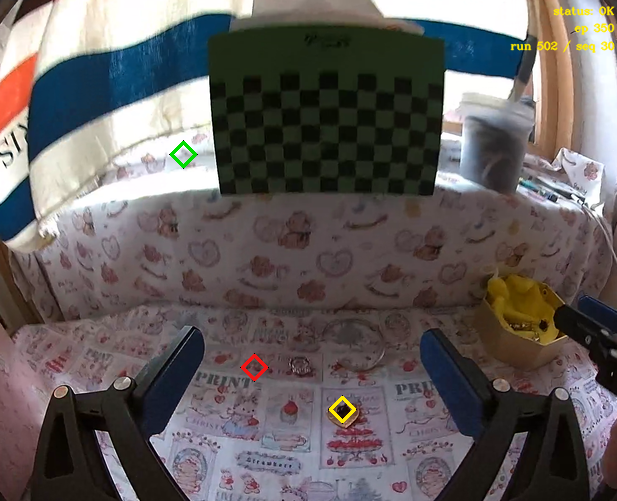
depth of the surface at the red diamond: 8 in
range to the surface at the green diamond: 12 in
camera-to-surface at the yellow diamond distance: 7 in
